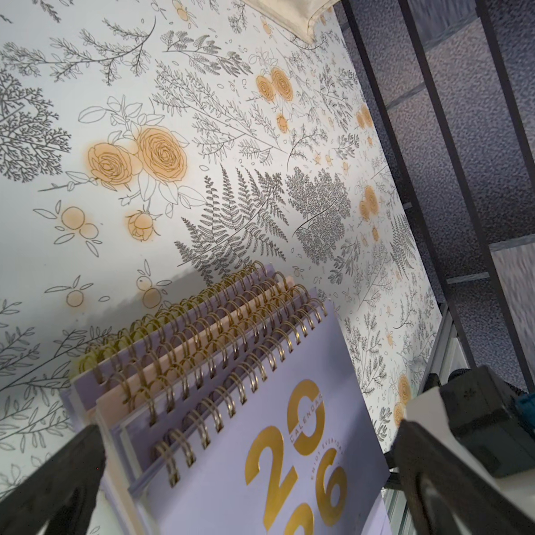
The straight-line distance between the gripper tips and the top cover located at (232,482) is 0.05 m.
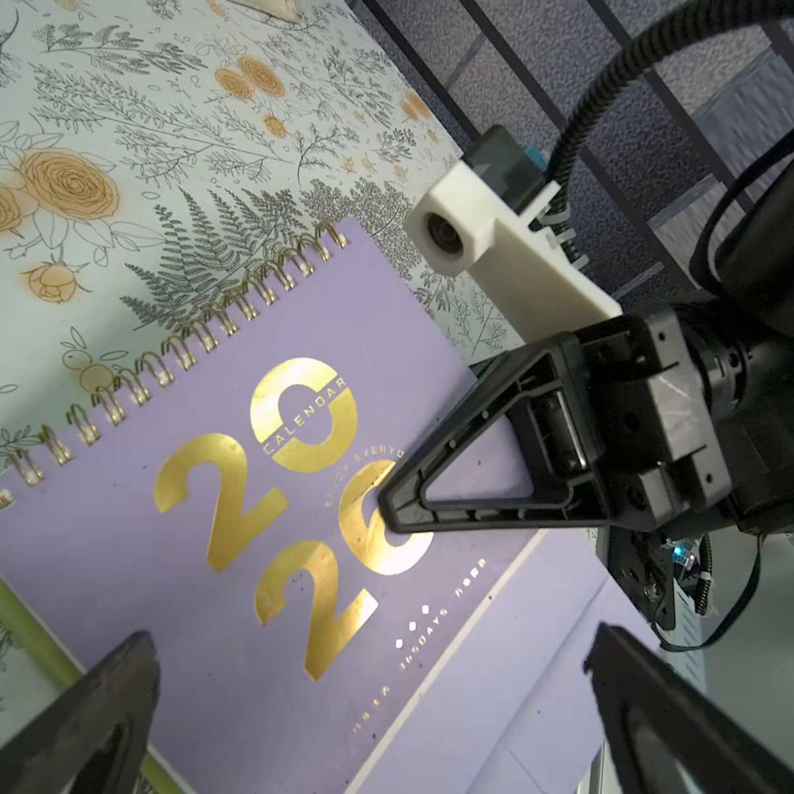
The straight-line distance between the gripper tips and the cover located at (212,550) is 0.06 m.
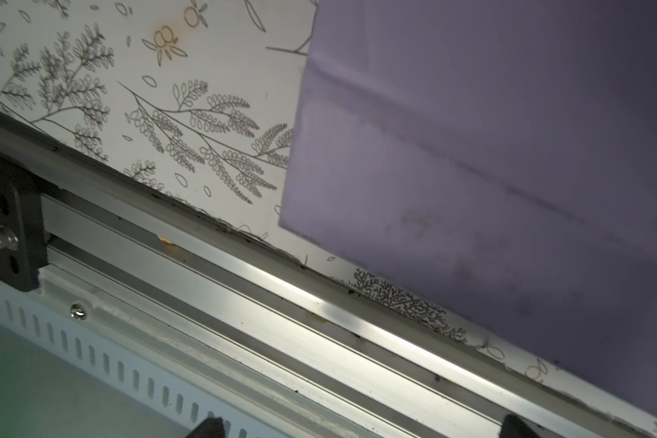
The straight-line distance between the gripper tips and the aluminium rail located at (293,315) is 0.07 m.
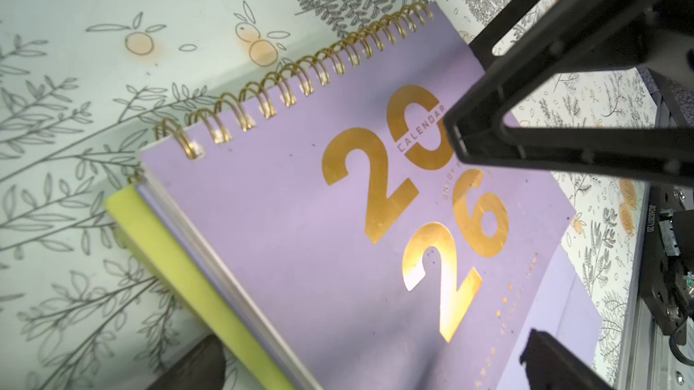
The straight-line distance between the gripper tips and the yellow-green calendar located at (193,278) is 0.06 m.
